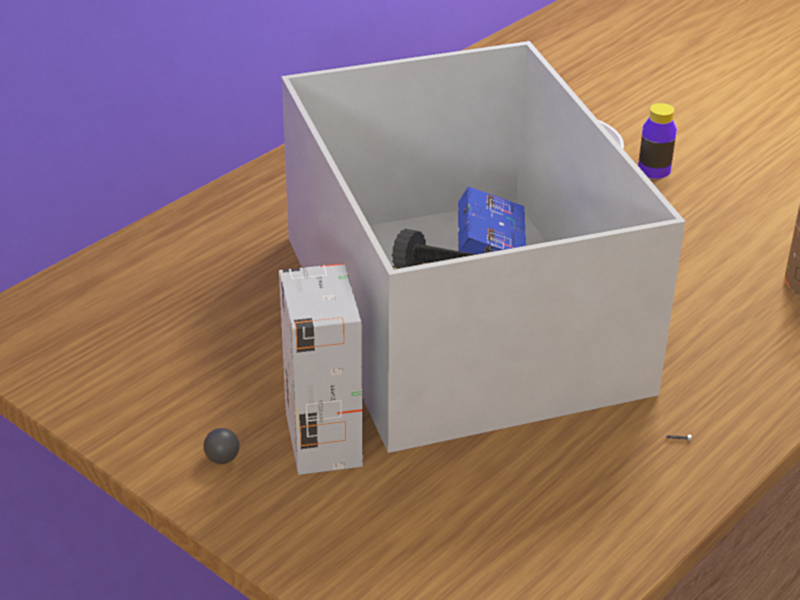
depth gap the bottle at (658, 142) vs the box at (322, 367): 0.49 m
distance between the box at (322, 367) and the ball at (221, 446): 0.14 m
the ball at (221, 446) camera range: 1.42 m
